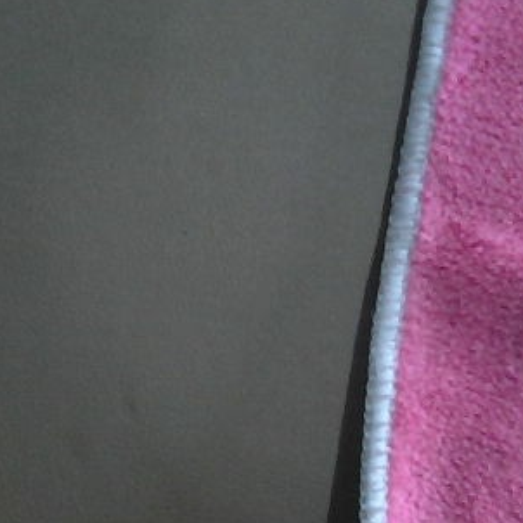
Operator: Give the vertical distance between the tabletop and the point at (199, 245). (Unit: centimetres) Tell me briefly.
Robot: The point at (199, 245) is 0.0 centimeters above the tabletop.
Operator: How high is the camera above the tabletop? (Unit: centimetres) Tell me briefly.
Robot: The camera is 16.9 centimeters above the tabletop.
